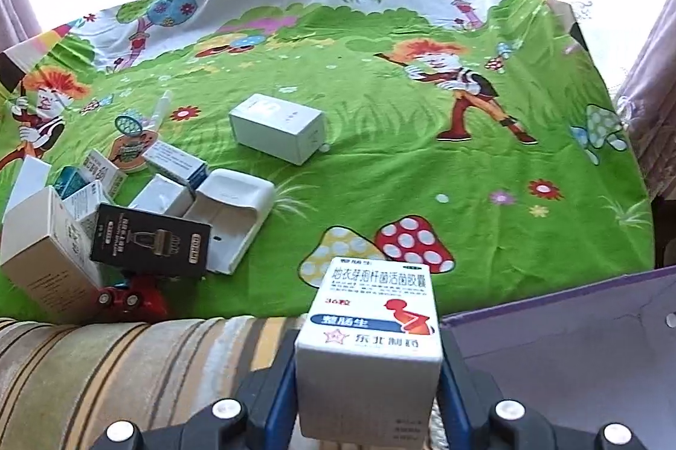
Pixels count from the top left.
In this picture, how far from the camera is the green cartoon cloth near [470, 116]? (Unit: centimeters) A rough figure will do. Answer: 40 centimeters from the camera.
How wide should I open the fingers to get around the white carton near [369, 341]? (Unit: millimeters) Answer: It's about 39 millimeters across.
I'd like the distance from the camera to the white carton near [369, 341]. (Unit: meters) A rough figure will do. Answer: Looks like 0.10 meters.
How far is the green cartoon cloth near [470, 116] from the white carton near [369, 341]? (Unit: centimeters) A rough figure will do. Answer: Somewhere around 36 centimeters.
